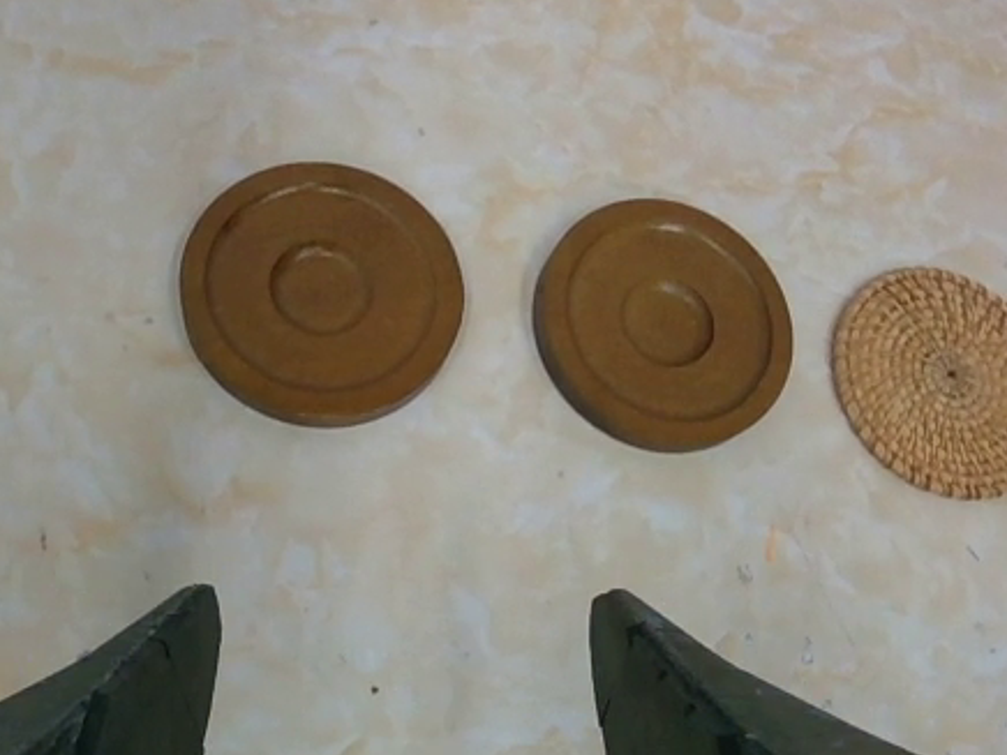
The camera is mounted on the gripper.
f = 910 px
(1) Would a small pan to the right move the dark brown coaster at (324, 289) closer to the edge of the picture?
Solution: yes
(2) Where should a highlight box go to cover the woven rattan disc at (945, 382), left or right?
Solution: right
